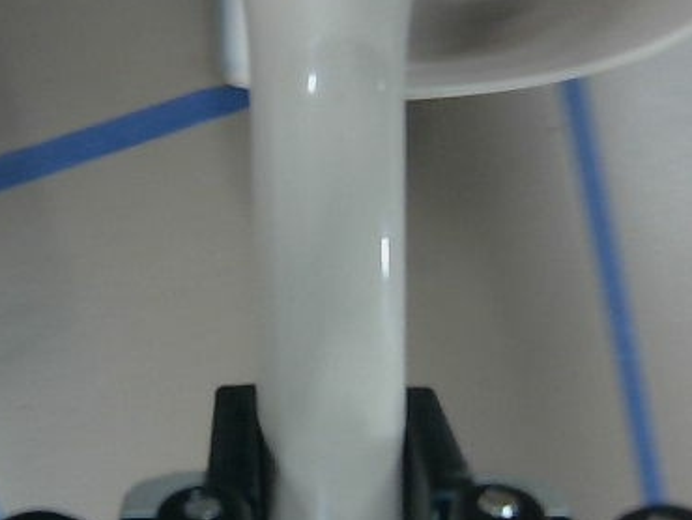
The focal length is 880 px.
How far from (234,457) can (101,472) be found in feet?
0.573

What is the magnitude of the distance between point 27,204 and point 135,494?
0.163 m

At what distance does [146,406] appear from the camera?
28.6 cm

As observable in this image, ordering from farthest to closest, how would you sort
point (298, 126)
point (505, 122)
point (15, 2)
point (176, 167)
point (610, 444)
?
point (610, 444)
point (505, 122)
point (176, 167)
point (15, 2)
point (298, 126)

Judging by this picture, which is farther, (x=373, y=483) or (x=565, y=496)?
(x=565, y=496)

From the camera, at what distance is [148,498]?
11.7 centimetres

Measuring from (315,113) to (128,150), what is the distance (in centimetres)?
14.4

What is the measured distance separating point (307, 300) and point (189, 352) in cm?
15.7

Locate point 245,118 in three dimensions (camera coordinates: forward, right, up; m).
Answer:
(0.268, -0.031, 0.044)

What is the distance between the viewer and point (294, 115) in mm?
132

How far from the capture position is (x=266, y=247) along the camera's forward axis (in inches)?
5.45

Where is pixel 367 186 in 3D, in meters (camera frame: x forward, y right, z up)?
(0.134, 0.003, 0.011)

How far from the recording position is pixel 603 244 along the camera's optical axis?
0.309 m

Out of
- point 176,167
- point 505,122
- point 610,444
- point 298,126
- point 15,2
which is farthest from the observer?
point 610,444

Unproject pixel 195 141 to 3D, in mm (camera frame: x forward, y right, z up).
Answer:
(266, -46, 37)

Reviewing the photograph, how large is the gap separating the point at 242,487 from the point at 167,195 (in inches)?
6.24

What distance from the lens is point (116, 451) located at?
28.8 centimetres

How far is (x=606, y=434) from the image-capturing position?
33.2 cm

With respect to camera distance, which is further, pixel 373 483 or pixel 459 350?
pixel 459 350

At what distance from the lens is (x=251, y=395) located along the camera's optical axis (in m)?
0.152

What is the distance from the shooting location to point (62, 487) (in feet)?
0.941

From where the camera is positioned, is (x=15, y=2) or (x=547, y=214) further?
(x=547, y=214)

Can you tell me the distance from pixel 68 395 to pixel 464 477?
186mm
